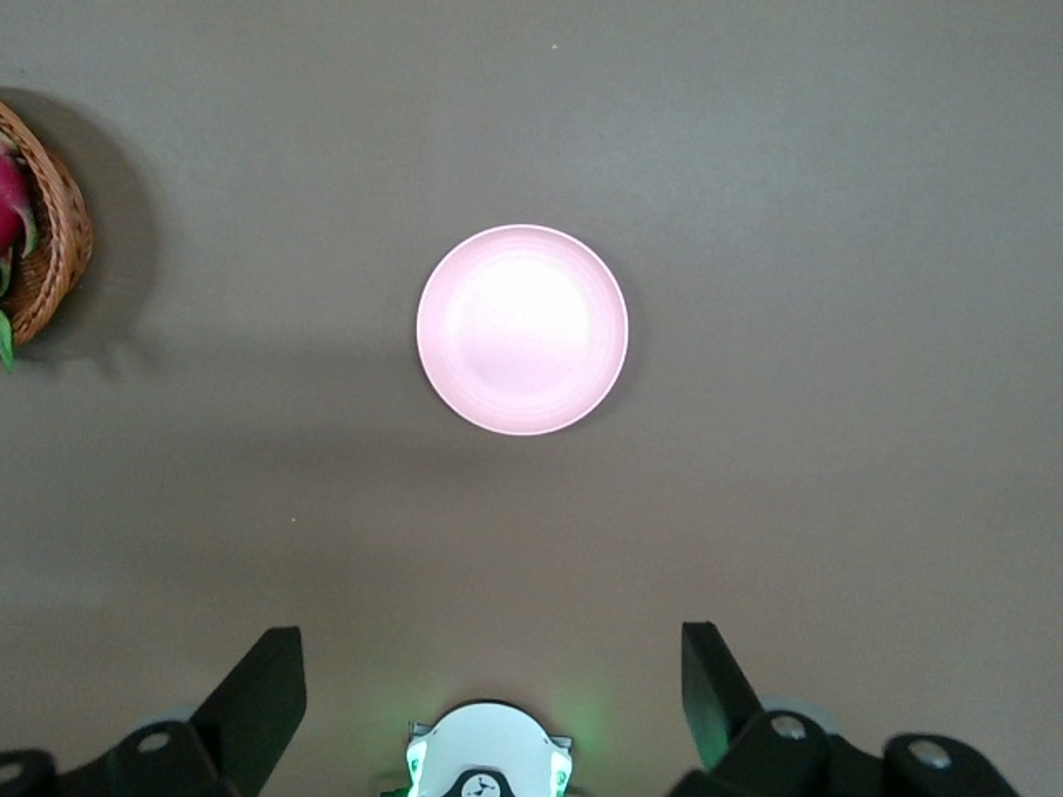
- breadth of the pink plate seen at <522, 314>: 19.4 cm
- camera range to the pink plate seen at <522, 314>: 60.4 cm
